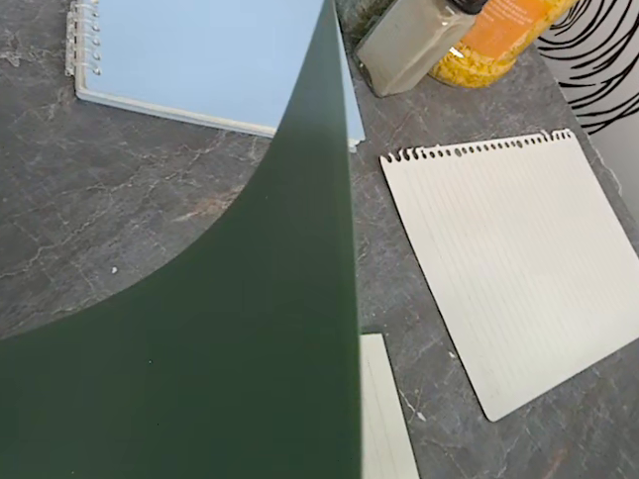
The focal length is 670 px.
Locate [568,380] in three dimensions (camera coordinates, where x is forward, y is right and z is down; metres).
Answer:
(0.475, 0.179, 0.093)

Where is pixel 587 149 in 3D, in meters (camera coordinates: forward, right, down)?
(0.621, 0.259, -0.082)

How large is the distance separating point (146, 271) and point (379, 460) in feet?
0.516

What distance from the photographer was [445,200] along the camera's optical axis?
0.485 m

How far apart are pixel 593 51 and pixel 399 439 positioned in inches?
18.64

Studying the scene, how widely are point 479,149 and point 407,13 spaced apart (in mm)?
133

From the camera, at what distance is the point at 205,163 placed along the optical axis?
393 mm

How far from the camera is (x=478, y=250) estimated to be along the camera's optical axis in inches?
18.89

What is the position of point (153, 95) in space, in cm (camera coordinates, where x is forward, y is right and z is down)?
(38.2, -9.4, -7.8)

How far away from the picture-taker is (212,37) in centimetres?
42.6

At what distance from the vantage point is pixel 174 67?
15.70 inches

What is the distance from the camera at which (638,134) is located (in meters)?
0.651

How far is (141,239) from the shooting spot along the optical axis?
35.3 cm

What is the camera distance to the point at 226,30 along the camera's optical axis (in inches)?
17.11

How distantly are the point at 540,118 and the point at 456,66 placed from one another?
0.416 ft

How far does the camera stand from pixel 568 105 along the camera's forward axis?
63.4 cm
